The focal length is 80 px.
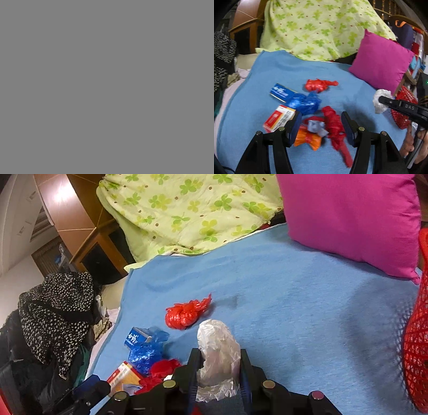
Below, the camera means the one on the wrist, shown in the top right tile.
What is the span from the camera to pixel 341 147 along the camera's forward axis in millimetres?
171

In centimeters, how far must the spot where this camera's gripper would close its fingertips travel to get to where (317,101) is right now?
8.6

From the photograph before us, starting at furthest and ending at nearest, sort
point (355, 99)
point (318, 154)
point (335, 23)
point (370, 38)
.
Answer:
point (335, 23) → point (370, 38) → point (355, 99) → point (318, 154)

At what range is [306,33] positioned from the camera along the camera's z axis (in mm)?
717

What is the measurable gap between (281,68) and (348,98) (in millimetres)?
403

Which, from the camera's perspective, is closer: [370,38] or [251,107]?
[251,107]

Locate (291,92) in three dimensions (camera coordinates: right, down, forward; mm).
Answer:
(-98, 3, 261)

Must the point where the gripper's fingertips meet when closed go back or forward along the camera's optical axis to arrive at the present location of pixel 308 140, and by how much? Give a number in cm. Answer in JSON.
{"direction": "forward", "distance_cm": 2.9}

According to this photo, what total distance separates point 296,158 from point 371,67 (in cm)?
55.2

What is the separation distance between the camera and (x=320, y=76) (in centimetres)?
44.5

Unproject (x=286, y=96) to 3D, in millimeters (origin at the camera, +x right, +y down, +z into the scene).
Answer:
(-112, 12, 250)

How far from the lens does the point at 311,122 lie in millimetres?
173

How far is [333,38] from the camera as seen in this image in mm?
790

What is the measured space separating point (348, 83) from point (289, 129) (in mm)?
406

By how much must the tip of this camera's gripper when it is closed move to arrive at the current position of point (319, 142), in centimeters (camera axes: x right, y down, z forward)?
(-0.3, 8.0, 3.1)

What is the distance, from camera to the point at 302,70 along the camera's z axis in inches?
18.44

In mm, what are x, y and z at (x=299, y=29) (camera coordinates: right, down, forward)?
(-227, -668, 672)

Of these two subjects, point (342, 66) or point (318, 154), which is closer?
point (318, 154)

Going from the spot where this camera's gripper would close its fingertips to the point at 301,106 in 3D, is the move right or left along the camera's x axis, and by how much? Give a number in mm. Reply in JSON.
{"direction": "left", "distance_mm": 49}

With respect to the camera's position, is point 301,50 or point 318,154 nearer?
point 318,154

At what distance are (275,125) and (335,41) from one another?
0.949 metres

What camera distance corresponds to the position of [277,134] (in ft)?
0.212

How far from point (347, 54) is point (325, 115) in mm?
790

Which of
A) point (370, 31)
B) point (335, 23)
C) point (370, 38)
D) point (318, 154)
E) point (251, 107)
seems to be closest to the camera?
point (318, 154)

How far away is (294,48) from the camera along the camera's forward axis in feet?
2.200

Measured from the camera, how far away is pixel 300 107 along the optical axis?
8.00 inches

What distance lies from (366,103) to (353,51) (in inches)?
23.90
